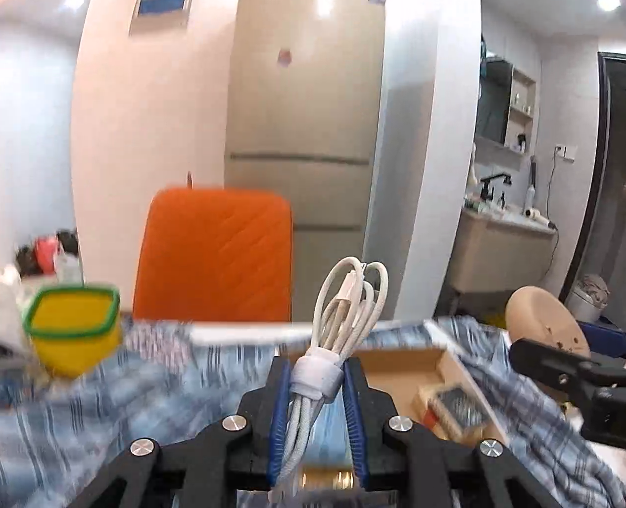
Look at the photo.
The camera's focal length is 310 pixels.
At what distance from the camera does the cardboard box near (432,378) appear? I'd estimate 38.0 cm.
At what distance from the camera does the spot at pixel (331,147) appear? I'd estimate 99.9 cm.
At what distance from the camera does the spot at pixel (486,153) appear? I'd estimate 164.7 cm.
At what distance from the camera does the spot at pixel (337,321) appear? I'd estimate 12.8 cm.
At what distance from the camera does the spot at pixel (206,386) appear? I'd estimate 32.8 cm.
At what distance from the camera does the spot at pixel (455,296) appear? I'd estimate 190.1 cm.
